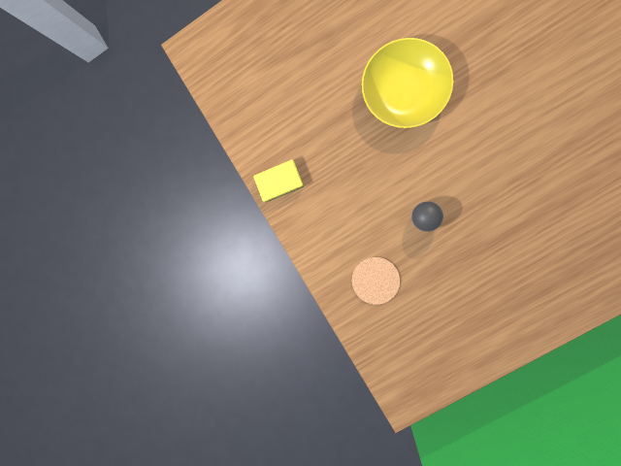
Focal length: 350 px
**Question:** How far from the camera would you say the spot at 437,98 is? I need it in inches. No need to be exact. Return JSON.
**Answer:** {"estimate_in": 26}

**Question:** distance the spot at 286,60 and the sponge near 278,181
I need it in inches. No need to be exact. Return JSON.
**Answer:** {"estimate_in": 10}

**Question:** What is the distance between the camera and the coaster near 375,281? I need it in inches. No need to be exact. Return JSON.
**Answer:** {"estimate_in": 28}

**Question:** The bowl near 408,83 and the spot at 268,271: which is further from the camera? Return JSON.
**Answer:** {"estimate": "spot at 268,271"}

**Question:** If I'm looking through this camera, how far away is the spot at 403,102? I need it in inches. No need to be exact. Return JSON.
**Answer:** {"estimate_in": 27}

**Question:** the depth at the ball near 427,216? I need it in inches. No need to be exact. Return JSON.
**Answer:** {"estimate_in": 25}

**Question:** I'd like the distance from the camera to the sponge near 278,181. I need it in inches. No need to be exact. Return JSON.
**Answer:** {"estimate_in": 28}

